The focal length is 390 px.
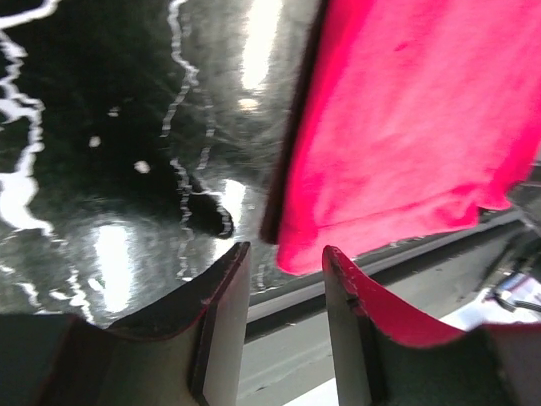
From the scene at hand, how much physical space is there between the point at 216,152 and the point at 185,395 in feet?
0.245

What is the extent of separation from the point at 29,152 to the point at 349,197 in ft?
0.354

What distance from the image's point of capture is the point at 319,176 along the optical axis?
0.466 ft

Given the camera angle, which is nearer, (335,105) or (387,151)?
(335,105)

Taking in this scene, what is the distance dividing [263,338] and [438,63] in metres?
0.164

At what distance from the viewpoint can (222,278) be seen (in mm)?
103

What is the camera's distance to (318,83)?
4.66 inches

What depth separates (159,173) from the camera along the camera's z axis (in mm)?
116

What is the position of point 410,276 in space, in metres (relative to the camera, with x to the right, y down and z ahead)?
(0.103, 0.054, 0.281)

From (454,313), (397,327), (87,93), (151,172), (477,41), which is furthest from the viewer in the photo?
(454,313)

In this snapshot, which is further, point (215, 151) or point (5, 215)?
point (215, 151)

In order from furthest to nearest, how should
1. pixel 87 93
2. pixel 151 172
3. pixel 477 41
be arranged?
pixel 477 41
pixel 151 172
pixel 87 93

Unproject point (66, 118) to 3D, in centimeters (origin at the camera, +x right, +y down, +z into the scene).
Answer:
(-4.8, -2.0, 9.3)

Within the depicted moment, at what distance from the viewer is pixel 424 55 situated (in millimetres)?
132

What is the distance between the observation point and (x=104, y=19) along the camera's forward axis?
8.4 centimetres

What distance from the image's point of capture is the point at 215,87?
107 millimetres

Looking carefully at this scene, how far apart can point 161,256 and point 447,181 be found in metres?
0.142

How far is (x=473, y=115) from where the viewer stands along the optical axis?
17.2cm

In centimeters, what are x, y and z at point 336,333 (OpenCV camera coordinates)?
(2.0, 4.0, 11.8)

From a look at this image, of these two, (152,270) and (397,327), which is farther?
(152,270)

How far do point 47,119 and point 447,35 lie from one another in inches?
4.93

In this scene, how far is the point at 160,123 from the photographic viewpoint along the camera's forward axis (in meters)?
0.106

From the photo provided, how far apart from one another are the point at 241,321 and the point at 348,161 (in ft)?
0.226
